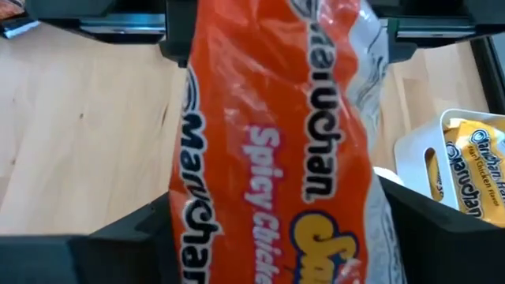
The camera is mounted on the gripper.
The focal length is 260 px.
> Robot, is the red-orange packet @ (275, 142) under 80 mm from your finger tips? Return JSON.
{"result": true}
